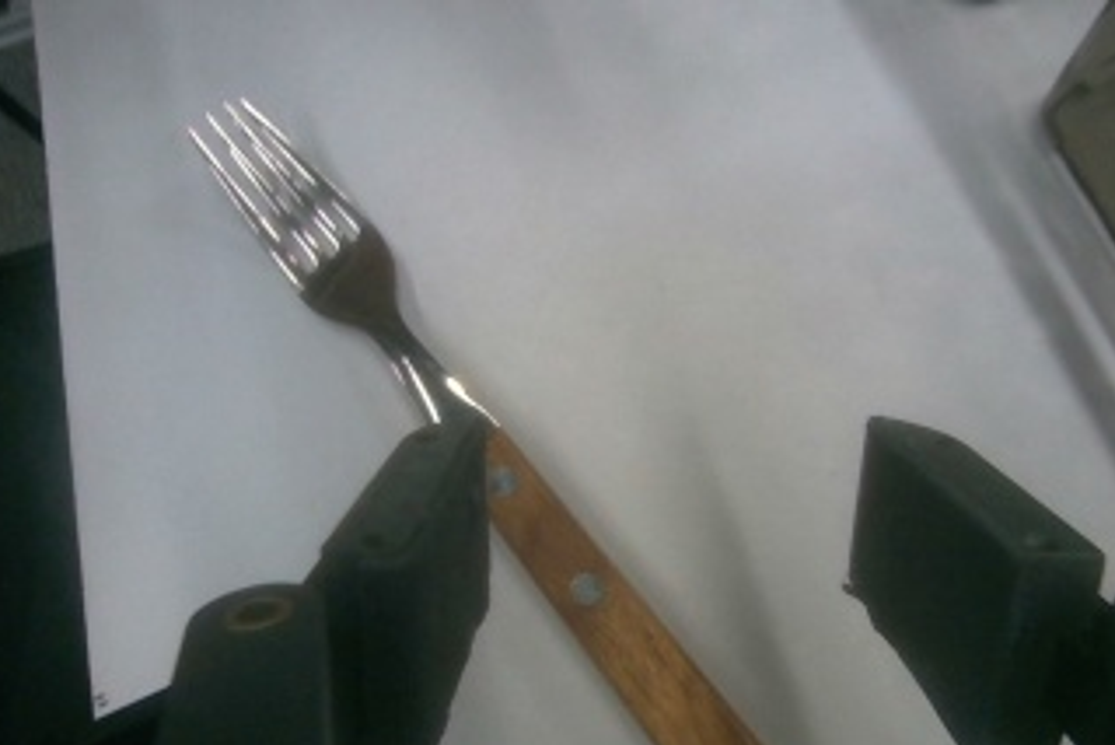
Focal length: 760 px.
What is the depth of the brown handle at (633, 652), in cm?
13.8
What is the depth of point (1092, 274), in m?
0.17
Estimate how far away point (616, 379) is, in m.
0.17
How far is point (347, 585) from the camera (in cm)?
6.9
